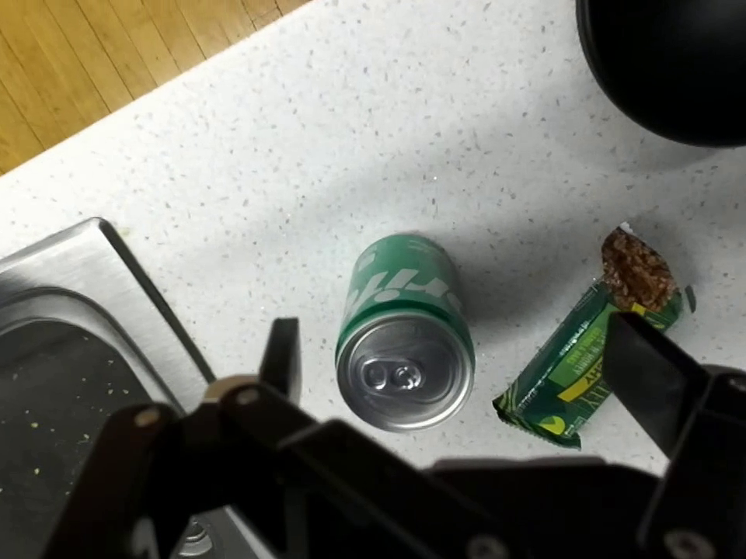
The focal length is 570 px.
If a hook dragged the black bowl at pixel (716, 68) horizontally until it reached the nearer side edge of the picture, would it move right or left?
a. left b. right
b. right
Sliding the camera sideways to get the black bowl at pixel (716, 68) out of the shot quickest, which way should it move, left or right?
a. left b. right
a. left
